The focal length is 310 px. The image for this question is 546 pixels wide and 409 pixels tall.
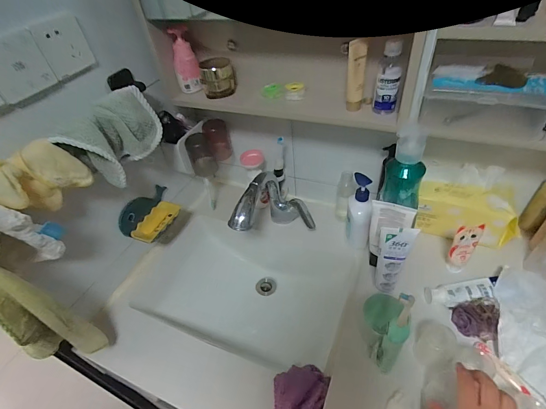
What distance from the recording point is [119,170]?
539mm

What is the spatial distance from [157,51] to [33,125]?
276 millimetres

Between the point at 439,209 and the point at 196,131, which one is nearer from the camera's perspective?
the point at 439,209

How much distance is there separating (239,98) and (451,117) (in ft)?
1.316

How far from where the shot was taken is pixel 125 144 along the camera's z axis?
0.556 metres

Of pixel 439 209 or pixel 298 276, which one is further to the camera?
pixel 298 276

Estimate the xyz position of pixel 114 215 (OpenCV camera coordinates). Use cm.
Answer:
(-32.6, 2.2, 64.1)

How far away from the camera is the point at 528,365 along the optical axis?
46.1 cm

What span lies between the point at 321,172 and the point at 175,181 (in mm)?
375

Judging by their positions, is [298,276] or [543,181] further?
[298,276]

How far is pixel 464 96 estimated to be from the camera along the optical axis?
0.448m

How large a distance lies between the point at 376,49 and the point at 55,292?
0.704 metres

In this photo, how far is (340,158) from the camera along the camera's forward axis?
76.1 centimetres

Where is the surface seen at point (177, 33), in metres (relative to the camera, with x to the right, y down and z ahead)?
(-0.183, -0.327, 0.594)

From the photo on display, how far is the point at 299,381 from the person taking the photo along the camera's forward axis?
1.837 feet

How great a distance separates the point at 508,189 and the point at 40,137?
796mm

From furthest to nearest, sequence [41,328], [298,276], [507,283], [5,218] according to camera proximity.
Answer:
[298,276]
[507,283]
[41,328]
[5,218]

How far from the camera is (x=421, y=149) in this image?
0.506 metres

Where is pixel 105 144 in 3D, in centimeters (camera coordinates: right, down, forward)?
(-27.4, -9.8, 51.0)

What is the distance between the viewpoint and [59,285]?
0.567 meters

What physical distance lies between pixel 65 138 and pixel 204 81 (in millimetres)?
286

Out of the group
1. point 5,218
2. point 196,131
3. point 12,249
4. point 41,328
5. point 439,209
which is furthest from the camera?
point 196,131

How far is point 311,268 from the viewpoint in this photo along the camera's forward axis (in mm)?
868
